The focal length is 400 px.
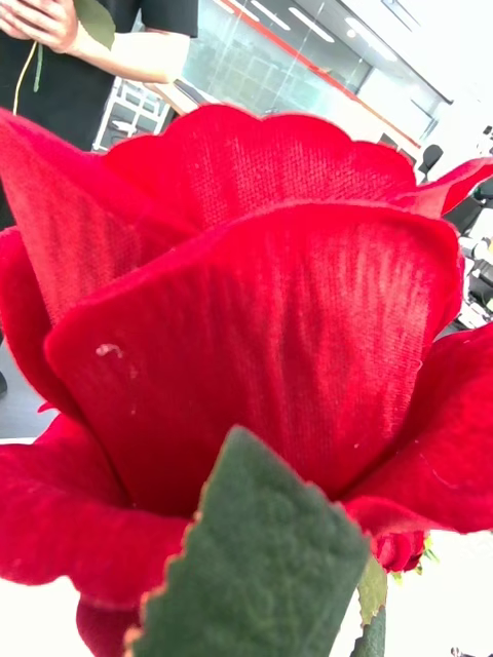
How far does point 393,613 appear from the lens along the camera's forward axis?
0.542 metres

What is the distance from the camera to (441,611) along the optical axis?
1.918ft

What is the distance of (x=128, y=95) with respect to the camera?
4.733m

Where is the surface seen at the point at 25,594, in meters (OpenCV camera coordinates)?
(-0.200, 0.244, 0.364)

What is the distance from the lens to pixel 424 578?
0.617 m

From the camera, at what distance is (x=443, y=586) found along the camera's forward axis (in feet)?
2.035

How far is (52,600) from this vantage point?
37.1 centimetres

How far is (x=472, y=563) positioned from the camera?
61.3 centimetres

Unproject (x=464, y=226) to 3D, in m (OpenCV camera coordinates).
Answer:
(1.046, -0.487, 1.897)

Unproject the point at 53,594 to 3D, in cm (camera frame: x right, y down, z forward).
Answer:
(-17.9, 25.1, 37.4)

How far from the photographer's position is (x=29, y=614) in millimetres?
356

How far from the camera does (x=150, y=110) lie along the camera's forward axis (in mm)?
4844
